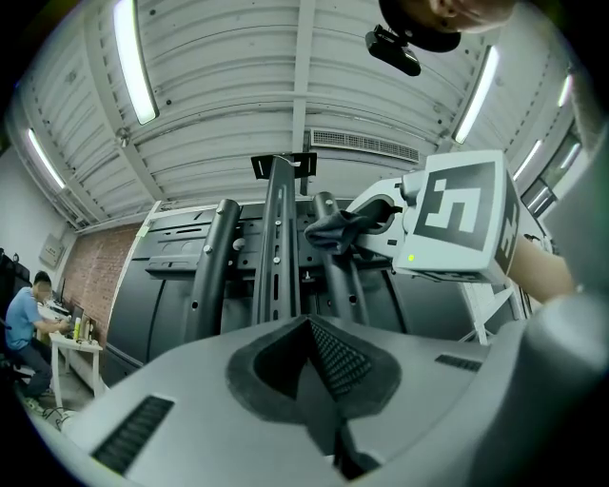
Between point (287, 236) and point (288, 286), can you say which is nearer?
point (288, 286)

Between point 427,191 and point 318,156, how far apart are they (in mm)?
1387

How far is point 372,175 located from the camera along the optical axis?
137.3 cm

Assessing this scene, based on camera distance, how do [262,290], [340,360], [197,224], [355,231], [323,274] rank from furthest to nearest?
[197,224]
[323,274]
[262,290]
[355,231]
[340,360]

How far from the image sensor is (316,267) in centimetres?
25.1

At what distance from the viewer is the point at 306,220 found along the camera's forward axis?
308 mm

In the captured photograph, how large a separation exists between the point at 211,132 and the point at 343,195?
5.189ft

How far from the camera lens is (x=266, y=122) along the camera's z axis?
111.8cm

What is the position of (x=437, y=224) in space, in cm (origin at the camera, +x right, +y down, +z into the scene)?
(8.3, -1.3, 7.1)

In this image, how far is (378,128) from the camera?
46.02 inches

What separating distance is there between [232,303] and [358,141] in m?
1.534

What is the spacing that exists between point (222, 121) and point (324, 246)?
1687 mm

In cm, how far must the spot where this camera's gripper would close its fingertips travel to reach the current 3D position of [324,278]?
14.7

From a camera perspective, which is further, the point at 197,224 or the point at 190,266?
the point at 197,224

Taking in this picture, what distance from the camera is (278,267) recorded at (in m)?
0.243

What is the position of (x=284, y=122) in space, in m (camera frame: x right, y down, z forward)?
(-0.190, -1.182, 1.133)

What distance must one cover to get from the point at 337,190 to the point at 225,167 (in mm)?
1328

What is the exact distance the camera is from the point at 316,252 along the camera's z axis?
0.864ft

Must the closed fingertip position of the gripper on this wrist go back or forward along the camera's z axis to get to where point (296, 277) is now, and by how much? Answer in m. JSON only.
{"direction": "forward", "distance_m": 0.126}

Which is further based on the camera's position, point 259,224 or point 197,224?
point 197,224

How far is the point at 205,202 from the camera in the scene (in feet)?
5.436

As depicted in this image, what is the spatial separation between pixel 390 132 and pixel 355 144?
0.532 metres

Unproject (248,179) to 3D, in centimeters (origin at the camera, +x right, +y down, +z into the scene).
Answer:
(-69.4, -81.1, 162.9)

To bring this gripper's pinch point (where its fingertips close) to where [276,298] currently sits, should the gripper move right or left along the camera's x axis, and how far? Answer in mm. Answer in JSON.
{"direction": "left", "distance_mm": 53}

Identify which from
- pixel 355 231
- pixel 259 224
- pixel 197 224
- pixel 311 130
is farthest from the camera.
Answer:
pixel 311 130

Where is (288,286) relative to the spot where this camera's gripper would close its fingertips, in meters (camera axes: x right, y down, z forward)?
(-0.033, 0.014, 0.113)

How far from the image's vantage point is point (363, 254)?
20.0 centimetres
